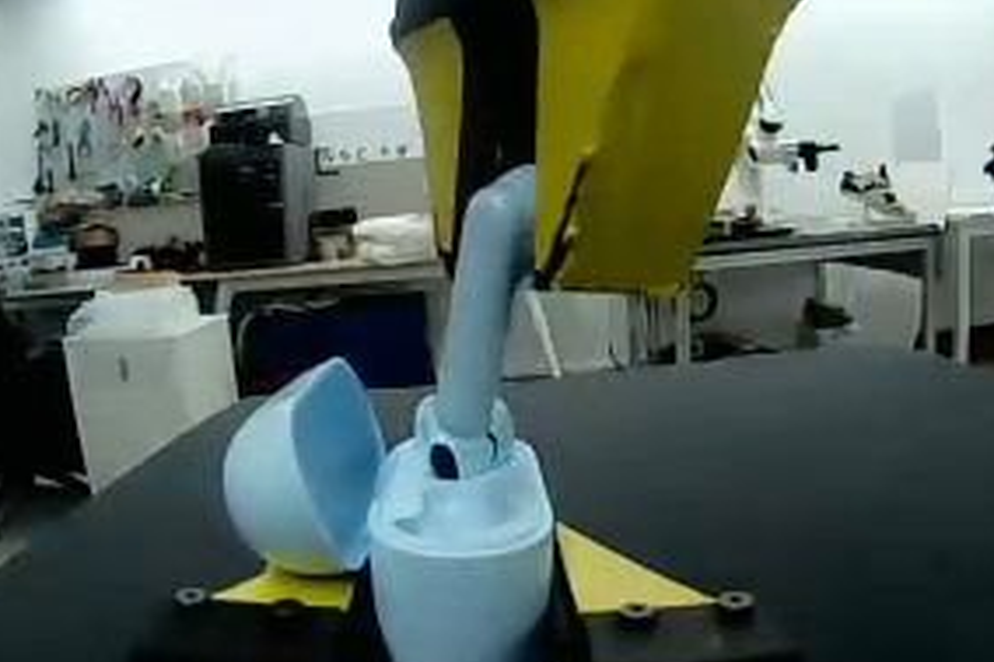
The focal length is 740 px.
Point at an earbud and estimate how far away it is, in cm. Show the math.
Pixel: (484, 292)
Edges: (462, 440), (508, 174)
Apparent span = sqrt((508 - 462)**2 + (440 - 174)**2) = 270 px
True span ~ 3.3 cm
Distance from the camera = focal length * true span / apparent span = 740 * 3.3 / 270 = 9.0 cm
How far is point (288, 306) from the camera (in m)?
2.88
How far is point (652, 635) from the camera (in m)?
0.07
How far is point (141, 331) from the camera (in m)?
2.08
